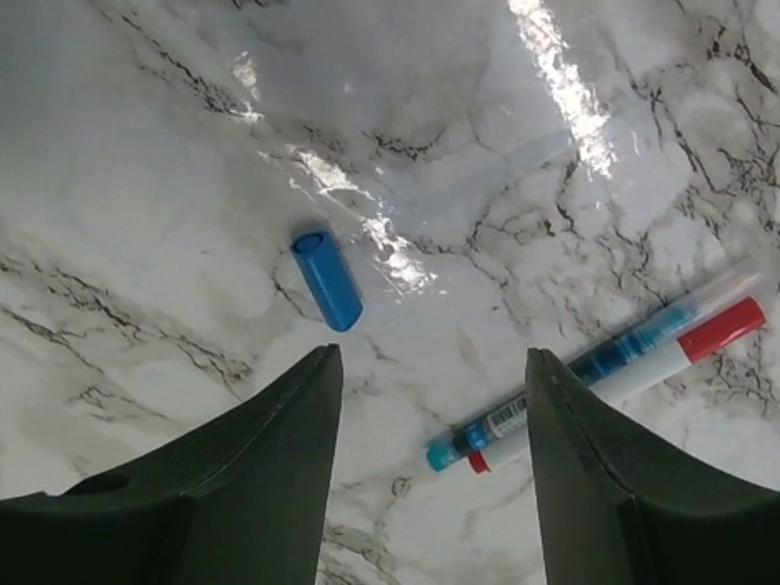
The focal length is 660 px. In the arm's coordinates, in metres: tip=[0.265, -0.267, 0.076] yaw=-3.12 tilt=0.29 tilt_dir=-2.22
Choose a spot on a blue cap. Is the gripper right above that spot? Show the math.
Blue cap: pixel (325, 279)
Going straight down, the gripper lands at: (403, 228)
Gap right in the image ≈ -0.024 m
Gap up in the image ≈ -0.009 m
Image right, in the arm's axes = (cos(yaw), sin(yaw)) = (cos(-3.12), sin(-3.12)) = (-1.000, -0.022)
Image up, in the arm's axes = (-sin(yaw), cos(yaw)) = (0.022, -1.000)
Move = gap right · image right + gap up · image up = -0.024 · (-1.000, -0.022) + (-0.009) · (0.022, -1.000) = (0.024, 0.010) m
Target = tip + move = (0.265, -0.267) + (0.024, 0.010) = (0.289, -0.257) m
Distance to move = √(0.024² + 0.010²) = 0.026 m
Lined up (within 0.02 m)? 0.026 ≥ 0.02, so no
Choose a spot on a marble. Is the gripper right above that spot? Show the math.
Marble: pixel (175, 77)
Going straight down, the gripper lands at: (403, 228)
Gap right in the image ≈ -0.054 m
Gap up in the image ≈ 0.049 m
Image right, in the arm's axes = (cos(yaw), sin(yaw)) = (cos(-3.12), sin(-3.12)) = (-1.000, -0.022)
Image up, in the arm's axes = (-sin(yaw), cos(yaw)) = (0.022, -1.000)
Move = gap right · image right + gap up · image up = -0.054 · (-1.000, -0.022) + 0.049 · (0.022, -1.000) = (0.055, -0.048) m
Target = tip + move = (0.265, -0.267) + (0.055, -0.048) = (0.320, -0.315) m
Distance to move = √(0.055² + (-0.048)²) = 0.073 m
Lined up (within 0.02 m)? 0.073 ≥ 0.02, so no
